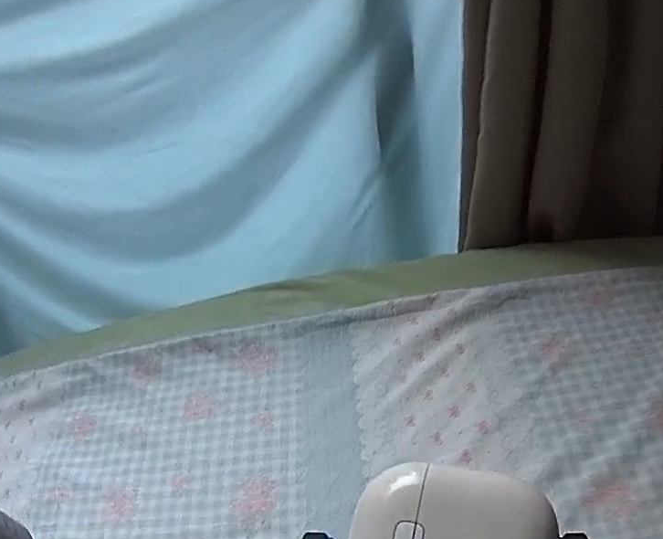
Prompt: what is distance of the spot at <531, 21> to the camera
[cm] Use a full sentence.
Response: The spot at <531, 21> has a depth from the camera of 64.4 cm.

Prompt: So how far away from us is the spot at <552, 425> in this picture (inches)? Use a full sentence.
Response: The spot at <552, 425> sits 20.6 in from the camera.

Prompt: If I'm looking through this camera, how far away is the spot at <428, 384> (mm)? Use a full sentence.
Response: From where the picture was taken, the spot at <428, 384> is about 605 mm away.

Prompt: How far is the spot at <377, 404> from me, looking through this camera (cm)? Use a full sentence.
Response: The spot at <377, 404> lies at roughly 59.9 cm from the camera.

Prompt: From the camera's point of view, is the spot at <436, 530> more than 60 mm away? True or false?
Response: True

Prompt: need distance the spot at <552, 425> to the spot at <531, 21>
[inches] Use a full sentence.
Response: The real-world distance between the spot at <552, 425> and the spot at <531, 21> is approximately 19.8 in.

